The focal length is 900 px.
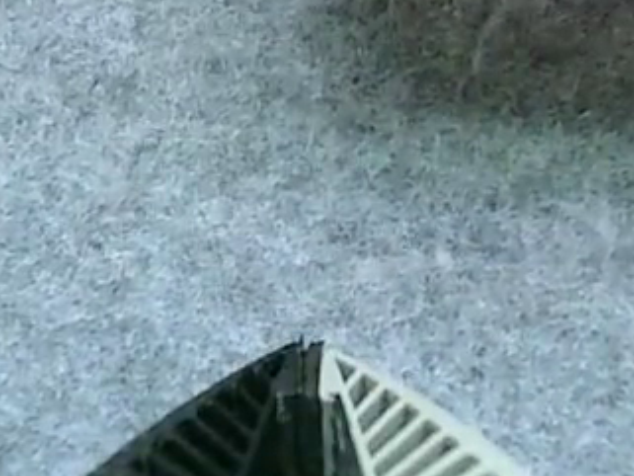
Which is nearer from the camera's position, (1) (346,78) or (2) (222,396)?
(2) (222,396)

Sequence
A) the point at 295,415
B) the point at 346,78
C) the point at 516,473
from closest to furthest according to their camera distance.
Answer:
the point at 516,473, the point at 295,415, the point at 346,78

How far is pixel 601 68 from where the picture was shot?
13.8 centimetres

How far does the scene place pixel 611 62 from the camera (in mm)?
138

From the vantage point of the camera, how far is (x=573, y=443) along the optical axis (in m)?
0.13

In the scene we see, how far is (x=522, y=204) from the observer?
5.37 inches

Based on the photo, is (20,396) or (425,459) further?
(20,396)

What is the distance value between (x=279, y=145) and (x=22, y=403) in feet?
0.18

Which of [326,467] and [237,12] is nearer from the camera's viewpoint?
[326,467]

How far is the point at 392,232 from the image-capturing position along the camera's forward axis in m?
0.14

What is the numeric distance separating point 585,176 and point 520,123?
13mm

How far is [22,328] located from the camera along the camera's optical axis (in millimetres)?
139

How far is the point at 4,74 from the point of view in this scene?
0.14 metres

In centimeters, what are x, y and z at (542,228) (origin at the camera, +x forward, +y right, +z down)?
(13.6, 3.4, -0.2)

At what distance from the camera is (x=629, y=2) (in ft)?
0.46

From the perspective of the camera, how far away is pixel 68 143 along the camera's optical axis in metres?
0.14

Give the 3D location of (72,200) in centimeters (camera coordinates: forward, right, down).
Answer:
(14.1, -3.8, -0.6)

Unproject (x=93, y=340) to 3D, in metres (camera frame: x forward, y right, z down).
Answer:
(0.138, -0.034, 0.016)

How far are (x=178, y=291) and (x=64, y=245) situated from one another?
0.02 m

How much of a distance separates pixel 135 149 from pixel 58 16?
2.6 cm

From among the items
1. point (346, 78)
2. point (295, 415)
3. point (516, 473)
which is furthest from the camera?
point (346, 78)

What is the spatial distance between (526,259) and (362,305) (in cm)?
2.6

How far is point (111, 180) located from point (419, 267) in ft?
0.16
